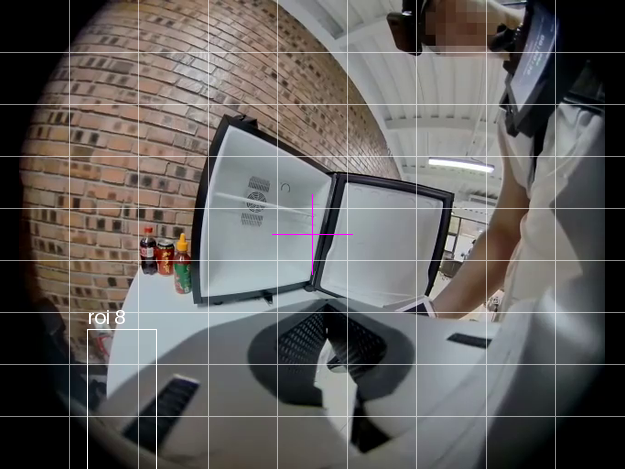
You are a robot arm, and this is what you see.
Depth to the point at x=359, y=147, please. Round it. 127 centimetres.
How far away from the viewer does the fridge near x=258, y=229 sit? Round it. 56 centimetres.
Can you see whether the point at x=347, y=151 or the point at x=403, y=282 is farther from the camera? The point at x=347, y=151.
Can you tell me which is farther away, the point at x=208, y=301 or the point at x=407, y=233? The point at x=407, y=233.
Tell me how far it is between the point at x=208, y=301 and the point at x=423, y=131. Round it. 286 centimetres.
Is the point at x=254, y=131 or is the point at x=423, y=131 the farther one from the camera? The point at x=423, y=131.
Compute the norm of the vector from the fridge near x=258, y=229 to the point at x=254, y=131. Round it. 38 centimetres.
